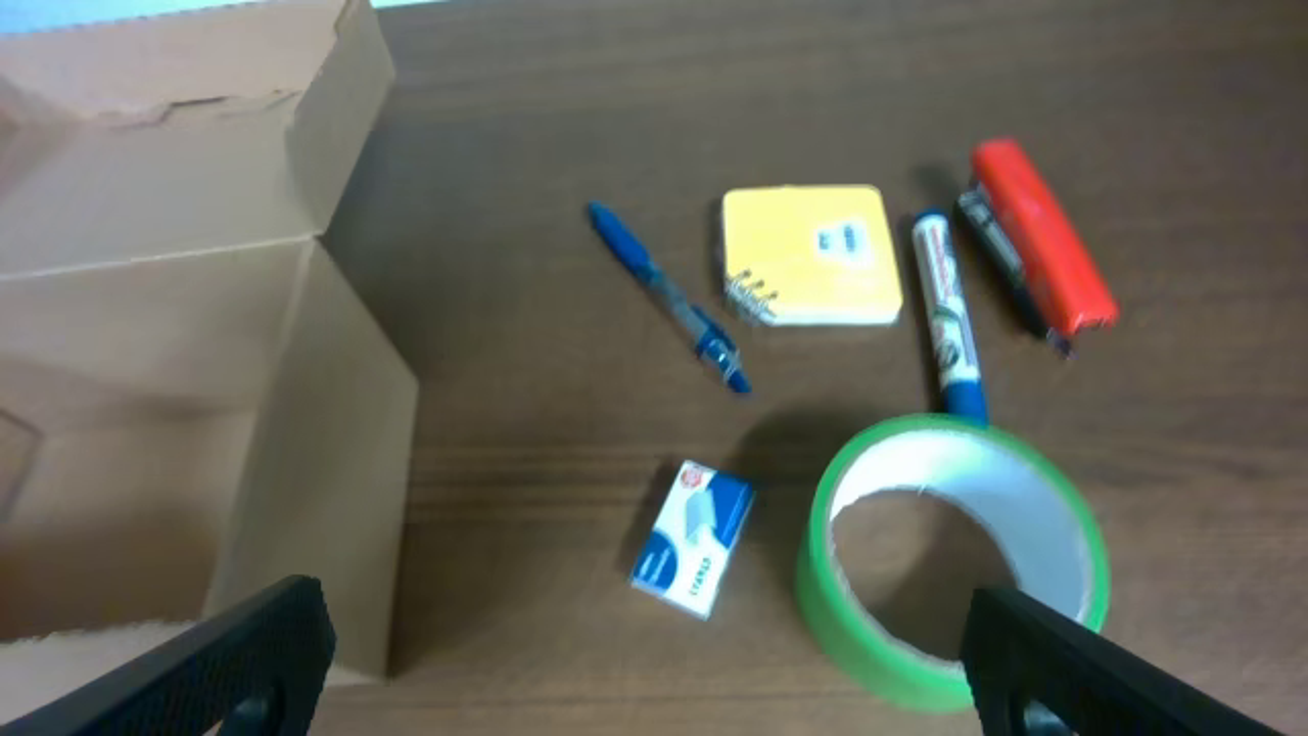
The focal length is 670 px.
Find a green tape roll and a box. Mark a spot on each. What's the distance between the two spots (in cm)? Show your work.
Green tape roll: at (973, 467), depth ≈ 24.0 cm
Box: at (683, 559), depth ≈ 24.8 cm
Gap across the image ≈ 11.1 cm
Depth gap = 24.8 - 24.0 = 0.8 cm
Straight-line distance = sqrt(gap across the image^2 + depth gap^2) = sqrt(11.1^2 + 0.8^2) = 11.1 cm
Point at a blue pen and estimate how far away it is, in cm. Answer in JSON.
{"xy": [716, 348], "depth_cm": 30.5}
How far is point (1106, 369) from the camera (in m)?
0.292
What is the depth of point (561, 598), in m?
0.260
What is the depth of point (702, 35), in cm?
45.3
